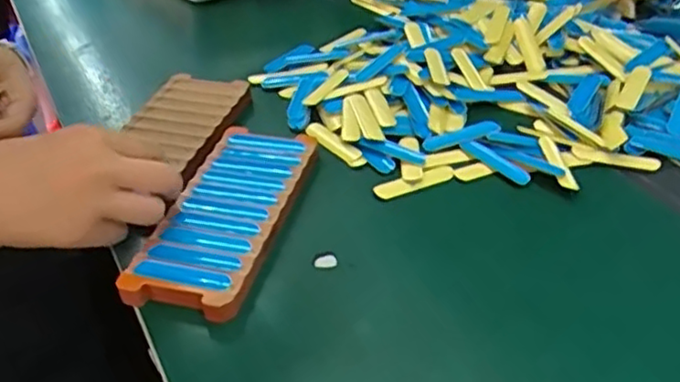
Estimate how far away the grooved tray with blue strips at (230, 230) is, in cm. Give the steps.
Opposite edges: (303, 135), (209, 321)
True size ≈ 14.1 cm
Size in the image = √((303 - 209)² + (321 - 135)²) = 208 px
Focal length ≈ 670 px
Distance from the camera = focal length · true size / size in the image = 670 · 14.1 / 208 = 45.4 cm
